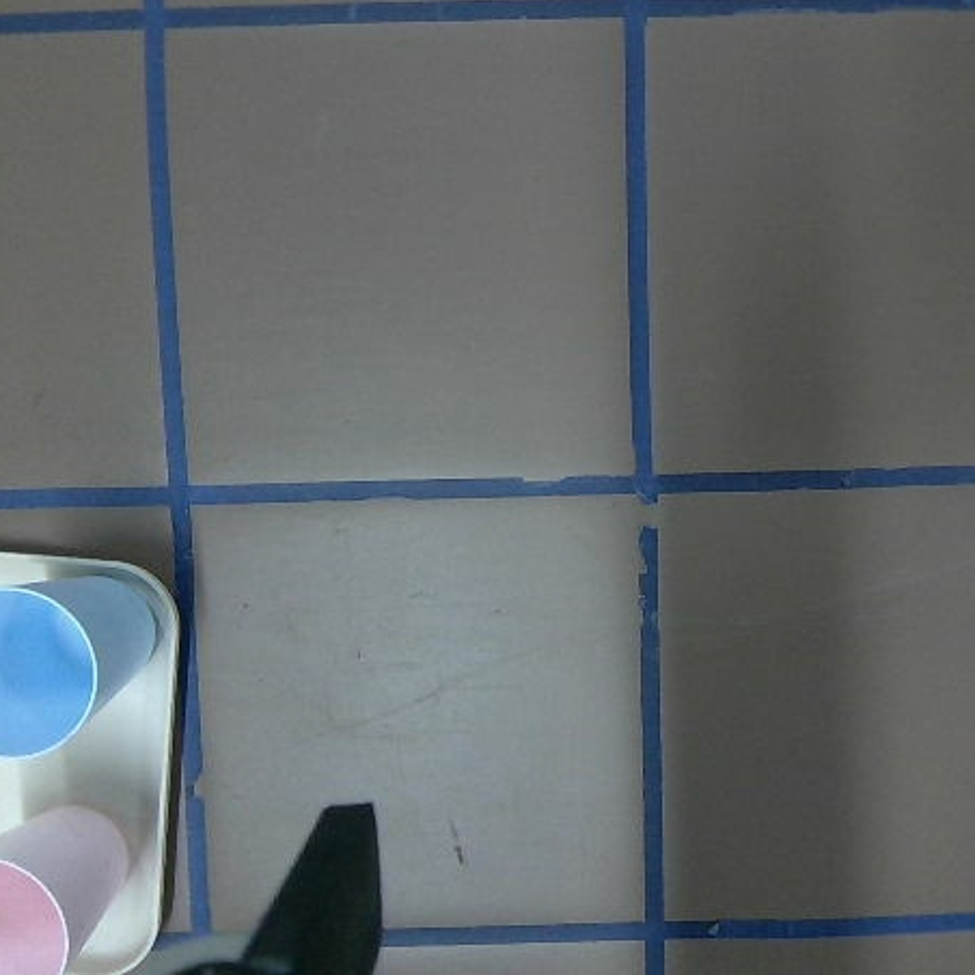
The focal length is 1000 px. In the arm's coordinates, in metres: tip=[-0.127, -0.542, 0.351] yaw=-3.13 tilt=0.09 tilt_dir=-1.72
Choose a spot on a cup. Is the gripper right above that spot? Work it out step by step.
Cup: at (26, 661)
Going straight down, the gripper lands at: (622, 554)
Error right in the image ≈ -0.291 m
Error up in the image ≈ -0.041 m
Image right, in the arm's axes = (cos(yaw), sin(yaw)) = (cos(-3.13), sin(-3.13)) = (-1.000, -0.012)
Image up, in the arm's axes = (-sin(yaw), cos(yaw)) = (0.012, -1.000)
Move = error right · image right + error up · image up = -0.291 · (-1.000, -0.012) + (-0.041) · (0.012, -1.000) = (0.291, 0.044) m
New position = tip + move = (-0.127, -0.542) + (0.291, 0.044) = (0.164, -0.498) m
Distance to move = √(0.291² + 0.044²) = 0.294 m
Lined up (within 0.02 m)? 0.294 ≥ 0.02, so no
